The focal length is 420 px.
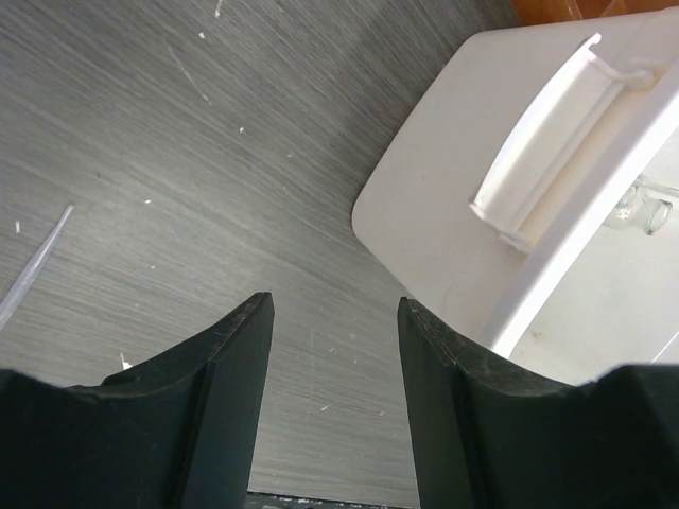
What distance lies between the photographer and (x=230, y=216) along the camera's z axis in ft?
0.927

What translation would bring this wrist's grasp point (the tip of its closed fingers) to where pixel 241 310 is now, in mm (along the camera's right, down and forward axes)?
(-28, -1, -23)

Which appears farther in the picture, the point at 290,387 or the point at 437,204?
the point at 290,387

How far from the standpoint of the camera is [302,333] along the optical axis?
355 millimetres

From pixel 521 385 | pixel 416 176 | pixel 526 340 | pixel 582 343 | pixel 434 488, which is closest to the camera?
pixel 521 385

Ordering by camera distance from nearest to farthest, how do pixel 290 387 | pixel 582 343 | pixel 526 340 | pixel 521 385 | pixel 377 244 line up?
pixel 521 385 < pixel 377 244 < pixel 290 387 < pixel 582 343 < pixel 526 340

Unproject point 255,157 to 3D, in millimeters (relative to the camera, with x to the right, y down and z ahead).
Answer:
(-56, -65, 272)

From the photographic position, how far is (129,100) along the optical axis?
0.228 m

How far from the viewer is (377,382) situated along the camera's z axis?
42.7 cm

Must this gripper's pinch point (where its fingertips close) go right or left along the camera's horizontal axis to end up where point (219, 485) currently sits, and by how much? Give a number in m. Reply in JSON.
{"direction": "left", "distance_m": 0.023}

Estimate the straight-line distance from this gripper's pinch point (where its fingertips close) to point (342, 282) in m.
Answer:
0.200

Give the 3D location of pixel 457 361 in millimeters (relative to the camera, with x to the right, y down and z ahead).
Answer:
(25, 22, 87)

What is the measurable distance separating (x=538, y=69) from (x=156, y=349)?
307 mm

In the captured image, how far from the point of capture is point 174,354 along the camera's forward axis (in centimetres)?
9.0

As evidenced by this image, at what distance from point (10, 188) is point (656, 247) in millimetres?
528

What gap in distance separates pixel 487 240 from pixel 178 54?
194 mm

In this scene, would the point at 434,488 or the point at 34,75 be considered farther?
the point at 34,75

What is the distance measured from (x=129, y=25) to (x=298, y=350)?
0.261 meters

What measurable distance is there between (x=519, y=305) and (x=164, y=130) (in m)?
0.213

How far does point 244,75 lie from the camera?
24.8 centimetres

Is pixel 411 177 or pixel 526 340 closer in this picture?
pixel 411 177

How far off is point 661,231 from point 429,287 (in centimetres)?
32.6

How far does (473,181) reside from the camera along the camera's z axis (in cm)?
22.3

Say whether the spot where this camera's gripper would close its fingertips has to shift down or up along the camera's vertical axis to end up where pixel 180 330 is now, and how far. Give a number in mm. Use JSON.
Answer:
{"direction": "down", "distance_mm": 37}

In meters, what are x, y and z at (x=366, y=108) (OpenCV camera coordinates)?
(0.019, -0.104, 0.291)

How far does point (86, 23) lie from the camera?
0.677ft

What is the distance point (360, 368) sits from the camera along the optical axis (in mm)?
407
